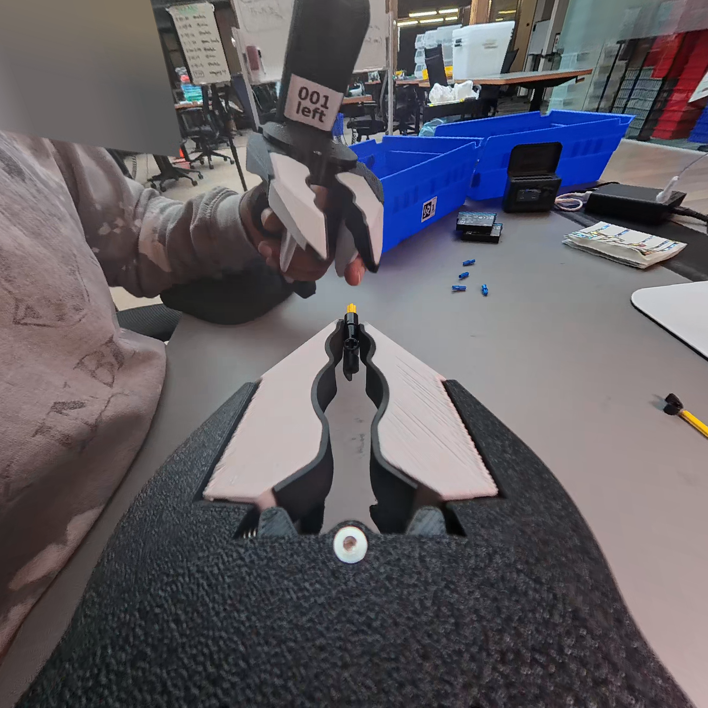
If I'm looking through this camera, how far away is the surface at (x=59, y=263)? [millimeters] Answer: 204 millimeters
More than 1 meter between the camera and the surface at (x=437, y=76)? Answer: yep
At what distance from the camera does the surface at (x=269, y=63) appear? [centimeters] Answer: 185.0 centimeters
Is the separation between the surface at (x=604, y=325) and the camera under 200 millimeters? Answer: nope
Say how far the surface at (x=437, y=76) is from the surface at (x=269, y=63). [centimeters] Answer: 168.8 centimeters
